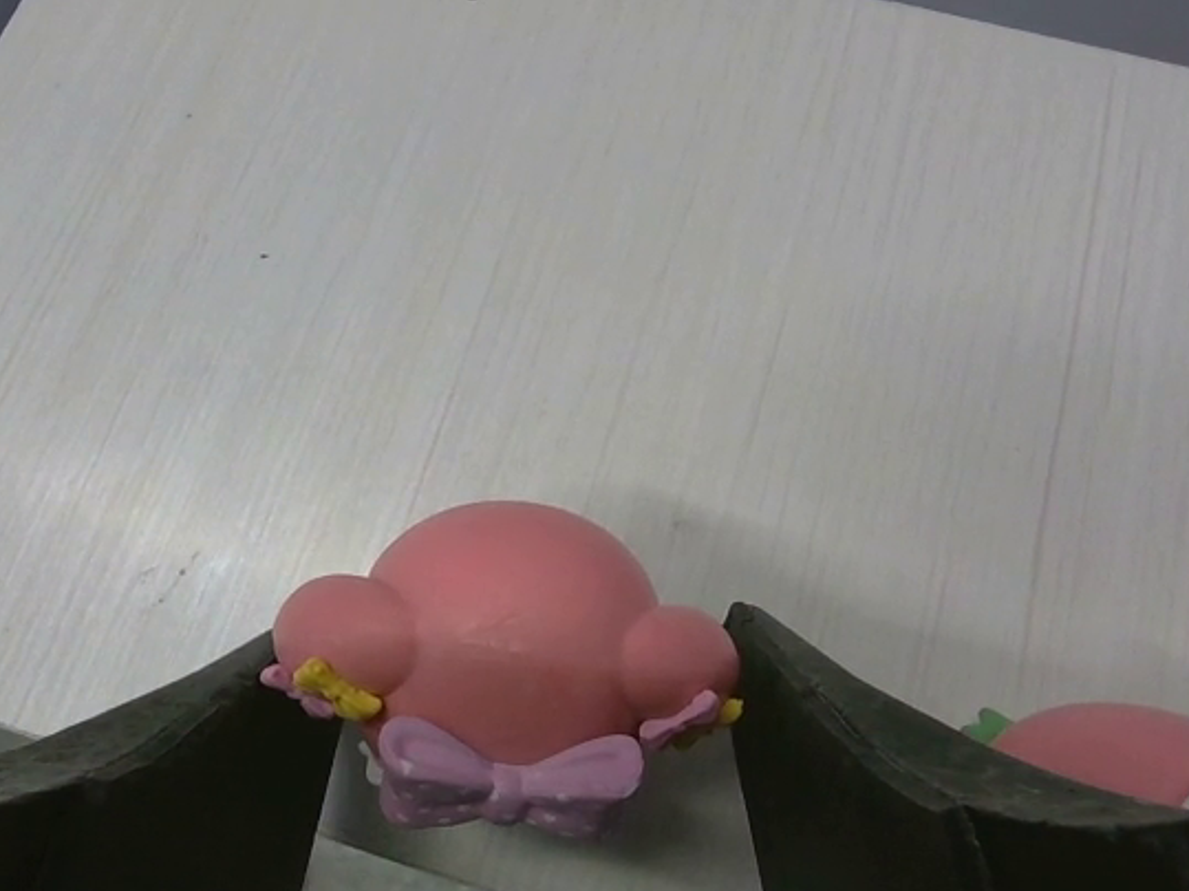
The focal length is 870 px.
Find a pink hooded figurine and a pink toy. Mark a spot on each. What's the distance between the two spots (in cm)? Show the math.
Pink hooded figurine: pixel (510, 664), depth ≈ 10.0 cm
Pink toy: pixel (1143, 753), depth ≈ 9.9 cm
Offset across the image ≈ 7.4 cm
Depth offset = 10.0 - 9.9 = 0.1 cm
Distance = sqrt(offset across the image^2 + depth offset^2) = sqrt(7.4^2 + 0.1^2) = 7.4 cm
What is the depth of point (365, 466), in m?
0.16
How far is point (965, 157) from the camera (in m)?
0.18
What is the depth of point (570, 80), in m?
0.18
